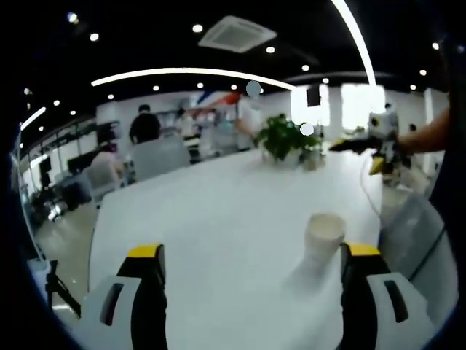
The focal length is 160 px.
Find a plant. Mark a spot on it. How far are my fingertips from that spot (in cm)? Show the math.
Where the fingertips would meet: pixel (245, 239), depth ~ 12.4 cm
Plant: pixel (280, 136), depth ~ 78.8 cm
Forward = object depth - fingertip depth = 78.8 - 12.4 = 66.4 cm
Right of the fingertips ~ 17.3 cm
Down from the fingertips ~ -27.6 cm
Straight-line distance = sqrt(forward**2 + right**2 + down**2) = sqrt(66.4**2 + 17.3**2 + (-27.6)**2) = 74.0 cm
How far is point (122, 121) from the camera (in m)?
3.27
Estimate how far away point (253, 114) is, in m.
1.58
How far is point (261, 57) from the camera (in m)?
3.24
